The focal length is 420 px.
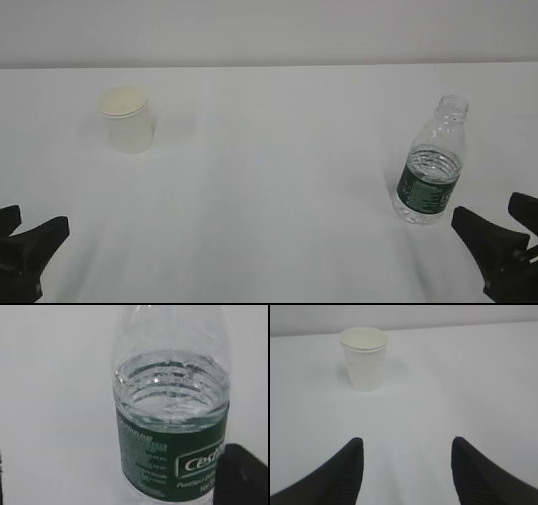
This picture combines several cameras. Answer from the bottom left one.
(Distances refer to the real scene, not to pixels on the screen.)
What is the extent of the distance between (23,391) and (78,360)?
0.202 ft

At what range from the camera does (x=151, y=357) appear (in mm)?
194

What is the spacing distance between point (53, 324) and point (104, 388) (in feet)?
0.43

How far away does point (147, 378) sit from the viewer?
0.650 ft

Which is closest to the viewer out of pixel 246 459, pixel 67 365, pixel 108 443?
pixel 246 459

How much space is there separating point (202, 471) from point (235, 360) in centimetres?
17.8

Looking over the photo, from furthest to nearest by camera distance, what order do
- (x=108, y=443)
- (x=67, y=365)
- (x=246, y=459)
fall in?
(x=67, y=365)
(x=108, y=443)
(x=246, y=459)

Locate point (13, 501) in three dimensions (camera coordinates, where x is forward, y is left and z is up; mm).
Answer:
(275, 78, -62)

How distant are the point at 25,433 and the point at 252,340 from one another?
0.743 ft

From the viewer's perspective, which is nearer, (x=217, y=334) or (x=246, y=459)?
(x=246, y=459)

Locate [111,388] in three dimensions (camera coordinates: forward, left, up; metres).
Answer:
(0.358, 0.019, 0.014)

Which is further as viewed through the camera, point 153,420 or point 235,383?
point 235,383

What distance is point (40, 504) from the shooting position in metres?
0.27

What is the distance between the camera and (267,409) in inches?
12.89

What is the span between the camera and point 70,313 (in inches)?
18.18

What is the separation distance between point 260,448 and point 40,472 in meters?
0.15

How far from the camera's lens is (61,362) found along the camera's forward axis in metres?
0.39

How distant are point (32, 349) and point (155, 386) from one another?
0.800 ft

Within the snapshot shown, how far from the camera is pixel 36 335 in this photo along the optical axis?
1.415 ft

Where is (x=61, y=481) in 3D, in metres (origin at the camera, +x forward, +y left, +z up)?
(0.285, 0.049, -0.051)

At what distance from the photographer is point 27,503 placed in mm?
273

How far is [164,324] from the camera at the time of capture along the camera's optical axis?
7.39 inches

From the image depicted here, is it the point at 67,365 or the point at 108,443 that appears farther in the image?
the point at 67,365
